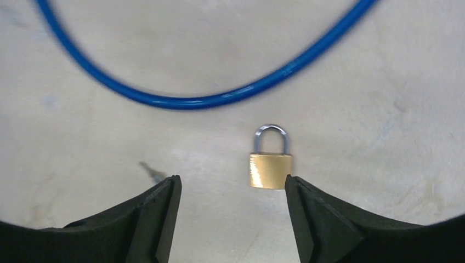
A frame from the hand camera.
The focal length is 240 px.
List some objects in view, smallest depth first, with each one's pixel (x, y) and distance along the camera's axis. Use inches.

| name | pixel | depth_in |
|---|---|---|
| blue hose | [293, 67] | 7.8 |
| brass padlock | [270, 171] | 8.6 |

